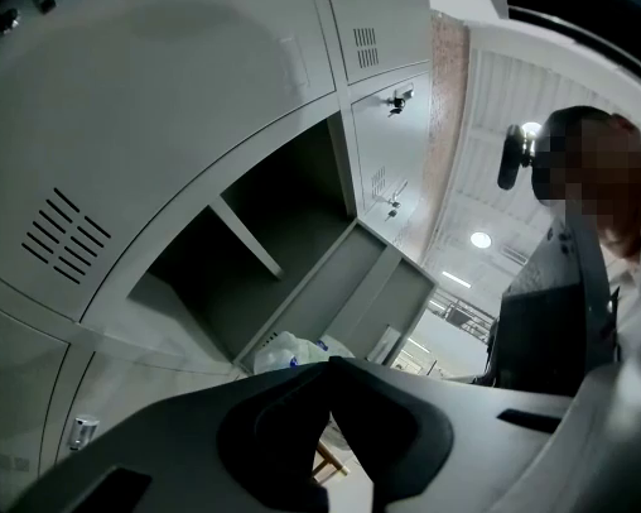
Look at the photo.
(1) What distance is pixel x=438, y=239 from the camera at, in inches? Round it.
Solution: about 190 inches
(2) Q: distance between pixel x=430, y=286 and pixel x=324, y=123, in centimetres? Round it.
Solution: about 41 centimetres
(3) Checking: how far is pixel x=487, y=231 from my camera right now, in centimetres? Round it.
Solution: about 351 centimetres
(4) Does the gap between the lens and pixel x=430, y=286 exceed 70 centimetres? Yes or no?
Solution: no
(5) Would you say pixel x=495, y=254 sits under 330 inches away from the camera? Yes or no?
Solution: yes
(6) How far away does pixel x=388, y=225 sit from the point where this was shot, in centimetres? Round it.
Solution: about 64 centimetres
